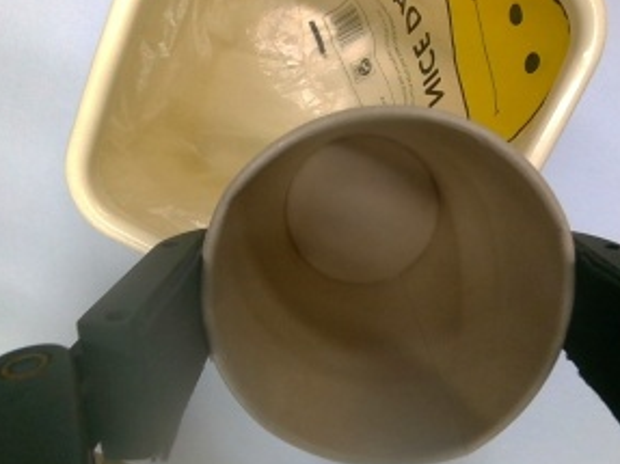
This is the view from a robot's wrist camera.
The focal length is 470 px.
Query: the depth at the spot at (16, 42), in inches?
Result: 11.8 in
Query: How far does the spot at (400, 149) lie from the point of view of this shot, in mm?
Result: 153 mm
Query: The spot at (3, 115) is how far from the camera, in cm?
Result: 31.3 cm
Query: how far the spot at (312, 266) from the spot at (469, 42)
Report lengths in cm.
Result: 13.8 cm
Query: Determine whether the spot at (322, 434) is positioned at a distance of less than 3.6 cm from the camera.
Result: no
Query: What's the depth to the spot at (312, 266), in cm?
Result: 16.5 cm
